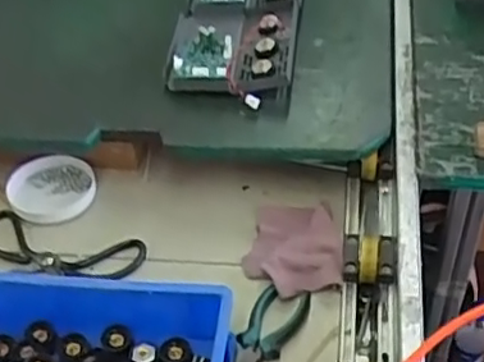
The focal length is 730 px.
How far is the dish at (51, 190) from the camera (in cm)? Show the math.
Edge pixels: (5, 189), (97, 189)
True span ≈ 11.0 cm
Span in the image = 97 - 5 = 92 px
Distance from the camera = focal length × true span / span in the image = 730 × 11.0 / 92 = 87.3 cm
